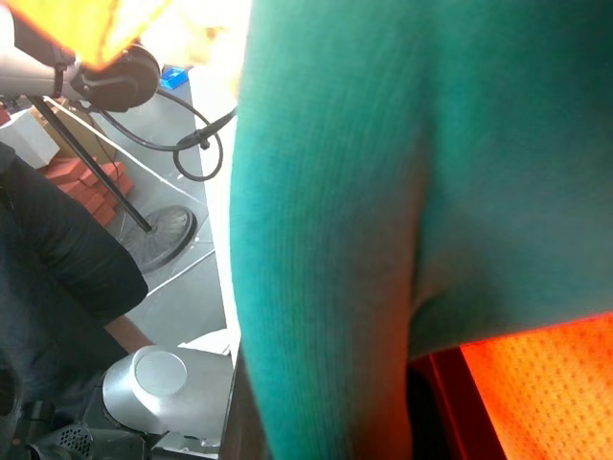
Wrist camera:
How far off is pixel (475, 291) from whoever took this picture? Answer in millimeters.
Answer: It's 62mm away.
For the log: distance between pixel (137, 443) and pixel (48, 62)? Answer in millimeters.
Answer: It comes to 320mm.
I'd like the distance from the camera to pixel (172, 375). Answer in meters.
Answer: Estimated at 0.368m.
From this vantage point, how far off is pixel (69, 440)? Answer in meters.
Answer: That's 0.294m.
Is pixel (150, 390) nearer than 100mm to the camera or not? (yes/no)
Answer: No.
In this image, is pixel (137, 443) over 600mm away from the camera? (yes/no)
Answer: No.
